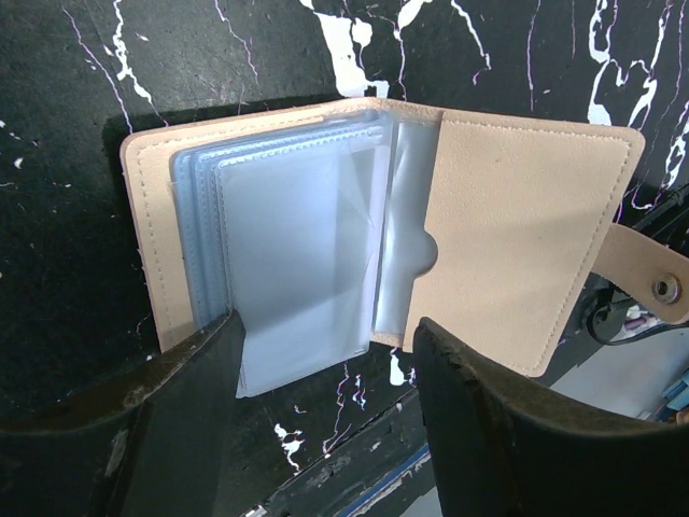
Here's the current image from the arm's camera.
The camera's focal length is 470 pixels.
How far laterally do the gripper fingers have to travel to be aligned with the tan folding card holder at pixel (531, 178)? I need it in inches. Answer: 2.5 in to the right
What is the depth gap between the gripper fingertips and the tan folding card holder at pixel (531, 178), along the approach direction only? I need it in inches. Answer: 1.2 in
